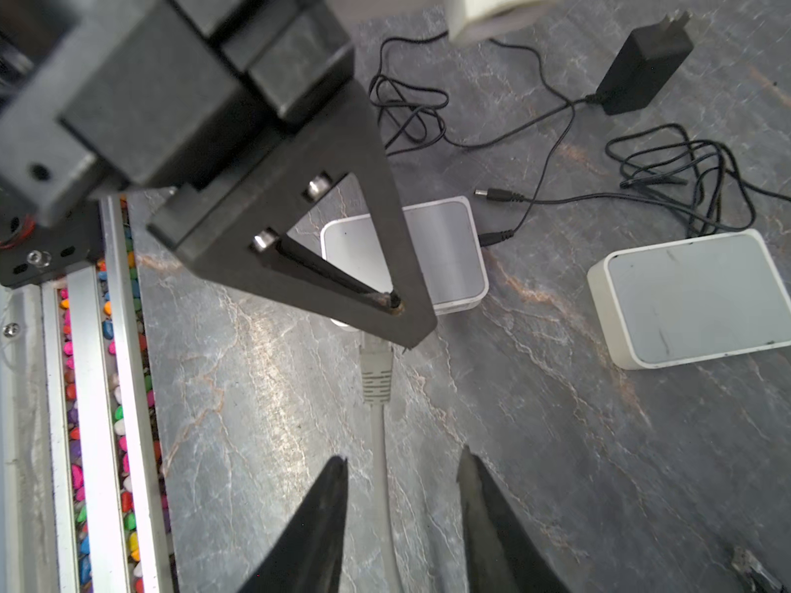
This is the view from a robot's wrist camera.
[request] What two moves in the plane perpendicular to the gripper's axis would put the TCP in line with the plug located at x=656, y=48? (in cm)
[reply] You'd move 17 cm to the right and 12 cm up.
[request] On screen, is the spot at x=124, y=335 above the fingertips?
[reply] Yes.
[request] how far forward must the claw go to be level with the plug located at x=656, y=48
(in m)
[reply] Looks like 0.20 m.
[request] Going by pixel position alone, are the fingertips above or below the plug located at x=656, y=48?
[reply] In the image, the fingertips are below the plug located at x=656, y=48.
